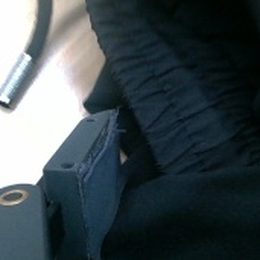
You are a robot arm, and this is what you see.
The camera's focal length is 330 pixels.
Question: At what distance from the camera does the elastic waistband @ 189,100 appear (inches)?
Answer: It's 4.5 inches away.

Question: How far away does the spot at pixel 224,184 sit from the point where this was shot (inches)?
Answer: It's about 4.1 inches away.

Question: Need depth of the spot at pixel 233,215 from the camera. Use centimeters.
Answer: Roughly 9.5 centimeters.

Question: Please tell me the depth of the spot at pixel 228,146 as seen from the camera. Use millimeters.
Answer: Somewhere near 110 millimeters.

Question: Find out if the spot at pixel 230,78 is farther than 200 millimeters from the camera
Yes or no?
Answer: no

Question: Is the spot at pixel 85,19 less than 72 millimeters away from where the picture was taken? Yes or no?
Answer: no

